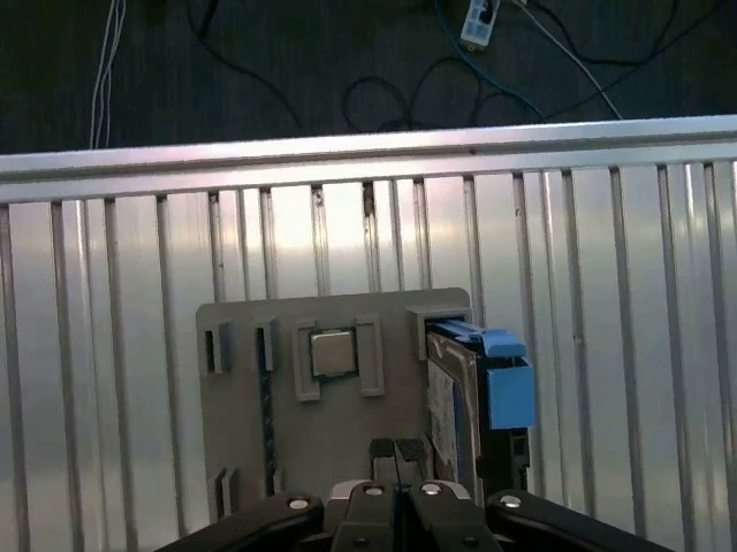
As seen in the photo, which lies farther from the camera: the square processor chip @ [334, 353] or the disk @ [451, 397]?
That would be the square processor chip.
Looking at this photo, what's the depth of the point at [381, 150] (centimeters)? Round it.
36 centimeters from the camera.
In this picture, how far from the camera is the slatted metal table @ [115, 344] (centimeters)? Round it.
It's 35 centimeters away.
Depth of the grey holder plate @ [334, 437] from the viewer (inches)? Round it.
Estimated at 14 inches.
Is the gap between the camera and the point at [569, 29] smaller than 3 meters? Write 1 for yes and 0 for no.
1
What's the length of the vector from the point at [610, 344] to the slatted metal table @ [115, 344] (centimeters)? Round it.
Just about 39 centimeters.
